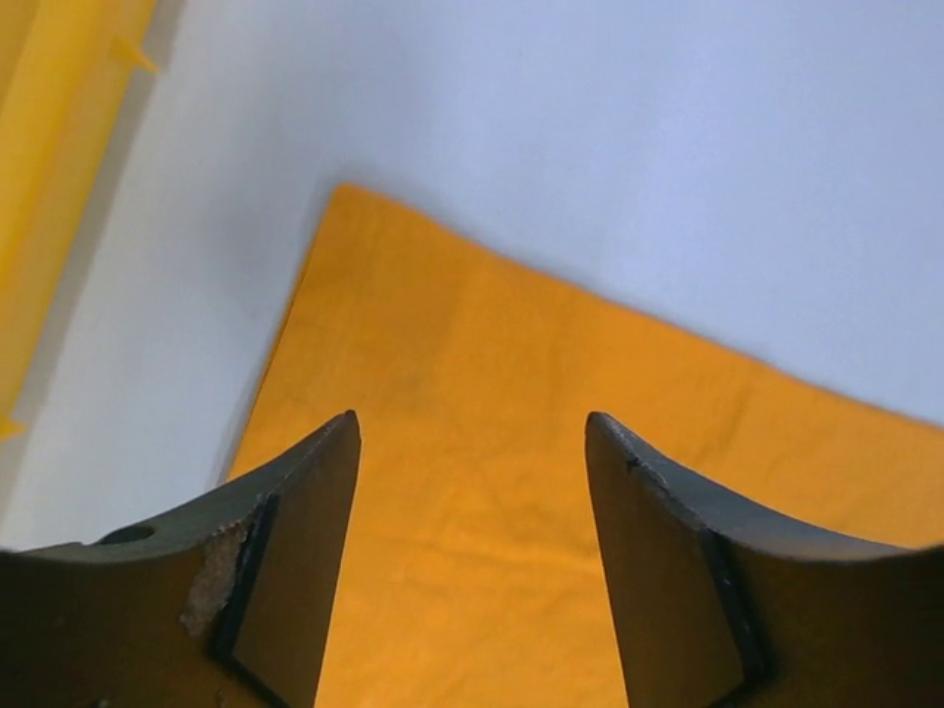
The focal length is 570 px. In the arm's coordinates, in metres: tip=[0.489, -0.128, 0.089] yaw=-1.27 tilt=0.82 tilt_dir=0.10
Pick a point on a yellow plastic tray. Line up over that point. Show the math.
Yellow plastic tray: at (70, 52)
Where the gripper would land: (426, 389)
Offset right in the picture ≈ -0.093 m
Offset up in the picture ≈ 0.094 m
Picture right, in the arm's axes = (cos(yaw), sin(yaw)) = (cos(-1.27), sin(-1.27)) = (0.296, -0.955)
Picture up, in the arm's axes = (-sin(yaw), cos(yaw)) = (0.955, 0.296)
Move = offset right · picture right + offset up · picture up = -0.093 · (0.296, -0.955) + 0.094 · (0.955, 0.296) = (0.062, 0.117) m
New position = tip + move = (0.489, -0.128) + (0.062, 0.117) = (0.551, -0.011) m
Distance to move = √(0.062² + 0.117²) = 0.132 m
Lined up to begin with (within 0.02 m)? 0.132 ≥ 0.02, so no
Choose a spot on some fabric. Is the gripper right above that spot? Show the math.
Fabric: at (469, 360)
Where the gripper would land: (426, 389)
Offset right in the picture ≈ 0.017 m
Offset up in the picture ≈ 0.010 m
Picture right, in the arm's axes = (cos(yaw), sin(yaw)) = (cos(-1.27), sin(-1.27)) = (0.296, -0.955)
Picture up, in the arm's axes = (-sin(yaw), cos(yaw)) = (0.955, 0.296)
Move = offset right · picture right + offset up · picture up = 0.017 · (0.296, -0.955) + 0.010 · (0.955, 0.296) = (0.015, -0.013) m
New position = tip + move = (0.489, -0.128) + (0.015, -0.013) = (0.504, -0.141) m
Distance to move = √(0.015² + (-0.013)²) = 0.01985 m
Lined up (within 0.02 m)? 0.01985 < 0.02, so yes
